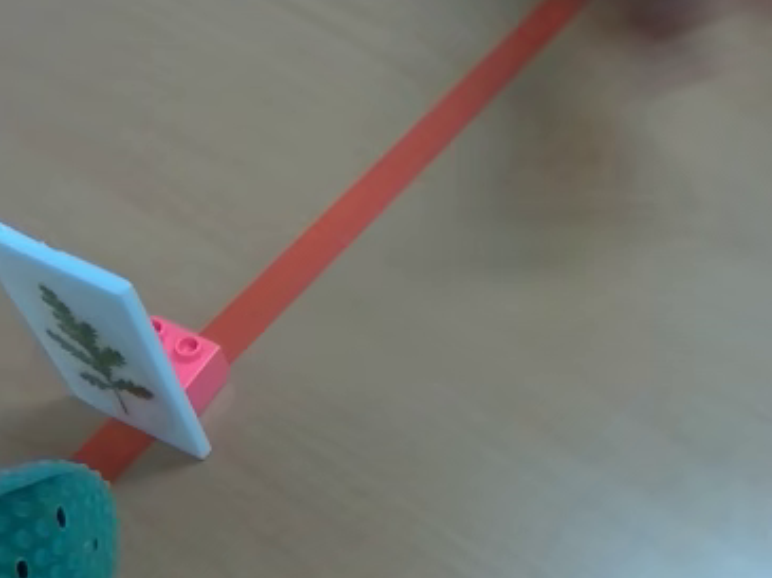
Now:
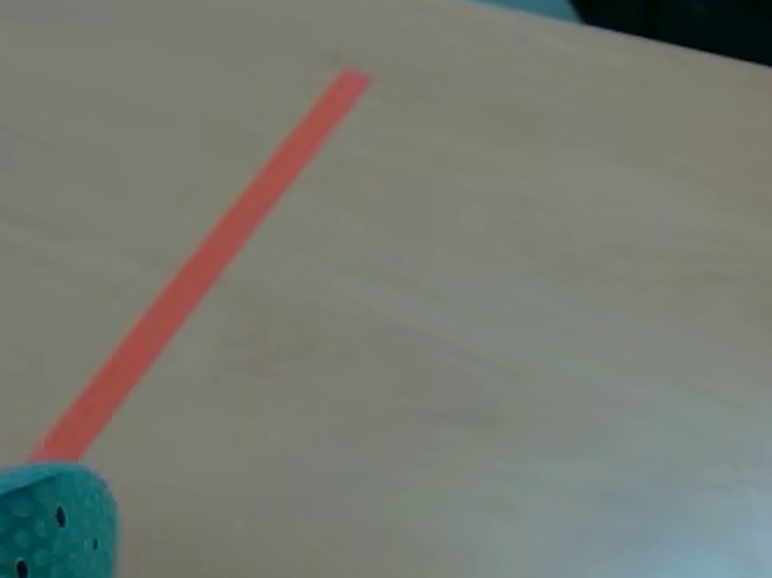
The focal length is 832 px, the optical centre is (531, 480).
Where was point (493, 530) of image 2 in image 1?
[754, 343]
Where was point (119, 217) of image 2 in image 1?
[411, 10]
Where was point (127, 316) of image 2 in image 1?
[421, 99]
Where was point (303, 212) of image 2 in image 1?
[584, 40]
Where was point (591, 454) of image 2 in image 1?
out of view
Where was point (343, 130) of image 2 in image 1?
out of view
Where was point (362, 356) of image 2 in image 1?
[639, 175]
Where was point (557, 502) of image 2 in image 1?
out of view
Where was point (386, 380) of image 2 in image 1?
[659, 199]
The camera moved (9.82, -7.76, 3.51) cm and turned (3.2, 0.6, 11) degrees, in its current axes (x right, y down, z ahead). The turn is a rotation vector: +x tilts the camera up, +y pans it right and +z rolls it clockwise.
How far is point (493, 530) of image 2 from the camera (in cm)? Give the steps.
Match in image 1: (754, 343)
Lens distortion: small
Corrected for the turn = (754, 343) rotated by (-3.2, -0.6, -11) degrees = (717, 352)
Shift in x = 717 - 493 = 224 px
Pixels from centre = 717 - 531 = 186 px
Depth = (focal length · move right - pixels from centre · move ahead) / shift = (832 · 9.82 - 186 · 3.51) / 224 = (8170.24 - 652.86) / 224 = 7517.38 / 224 = 33.6 cm
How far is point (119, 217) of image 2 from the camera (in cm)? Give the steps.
Match in image 1: (411, 10)
Lens distortion: small
Corrected for the turn = (411, 10) rotated by (-3.2, -0.6, -11) degrees = (325, 99)
Shift in x = 325 - 119 = 206 px
Pixels from centre = 325 - 531 = -206 px
Depth = (focal length · move right - pixels from centre · move ahead) / shift = (832 · 9.82 - (-206) · 3.51) / 206 = (8170.24 - (-723.06)) / 206 = 8893.3 / 206 = 43.2 cm
